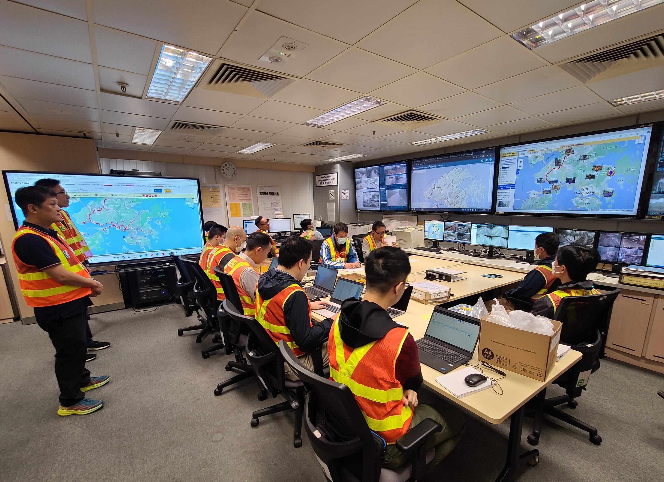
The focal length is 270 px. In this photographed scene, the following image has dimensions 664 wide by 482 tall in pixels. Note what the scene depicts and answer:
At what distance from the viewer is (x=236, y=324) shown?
6.91 ft

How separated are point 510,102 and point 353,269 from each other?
7.79 ft

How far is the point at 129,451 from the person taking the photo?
5.78 feet

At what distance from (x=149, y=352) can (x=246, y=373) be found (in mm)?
1394

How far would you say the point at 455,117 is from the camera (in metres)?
3.16

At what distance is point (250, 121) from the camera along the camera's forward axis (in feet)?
10.3

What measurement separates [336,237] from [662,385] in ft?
11.2

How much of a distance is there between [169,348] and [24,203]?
6.29 ft

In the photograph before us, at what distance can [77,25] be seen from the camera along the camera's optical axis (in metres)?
1.43

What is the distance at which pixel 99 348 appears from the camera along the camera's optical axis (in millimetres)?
3059

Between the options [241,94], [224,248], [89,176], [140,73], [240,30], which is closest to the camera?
[240,30]

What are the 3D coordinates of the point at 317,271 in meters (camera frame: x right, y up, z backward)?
(-0.16, -0.33, -2.83)

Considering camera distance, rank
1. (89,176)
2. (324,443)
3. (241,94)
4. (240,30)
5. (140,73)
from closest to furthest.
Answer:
(324,443)
(240,30)
(140,73)
(241,94)
(89,176)

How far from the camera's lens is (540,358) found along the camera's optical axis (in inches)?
50.1

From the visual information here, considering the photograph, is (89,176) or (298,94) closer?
(298,94)

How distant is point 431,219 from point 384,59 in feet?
12.3

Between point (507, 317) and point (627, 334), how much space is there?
7.82 ft

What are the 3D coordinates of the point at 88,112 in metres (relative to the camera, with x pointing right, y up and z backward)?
(-2.52, 1.33, -2.77)

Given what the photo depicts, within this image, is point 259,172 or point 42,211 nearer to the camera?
point 42,211

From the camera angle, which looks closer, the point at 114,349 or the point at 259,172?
the point at 114,349

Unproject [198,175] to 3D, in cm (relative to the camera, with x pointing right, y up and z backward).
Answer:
(-279, 138, -559)

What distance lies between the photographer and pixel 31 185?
11.4 feet

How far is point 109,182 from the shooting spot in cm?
393
